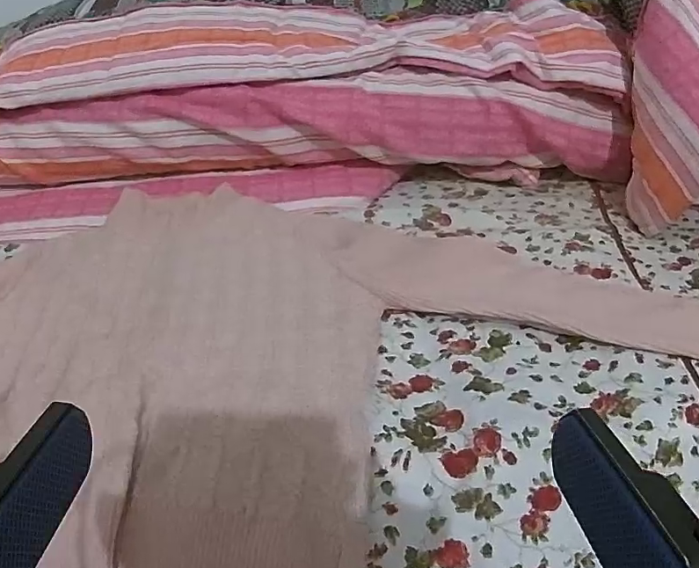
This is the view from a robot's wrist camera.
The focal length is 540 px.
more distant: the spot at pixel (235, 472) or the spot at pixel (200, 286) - the spot at pixel (200, 286)
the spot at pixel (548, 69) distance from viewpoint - 57.4 centimetres
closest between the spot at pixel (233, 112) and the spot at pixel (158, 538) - the spot at pixel (158, 538)
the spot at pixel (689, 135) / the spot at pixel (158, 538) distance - 57.9 centimetres
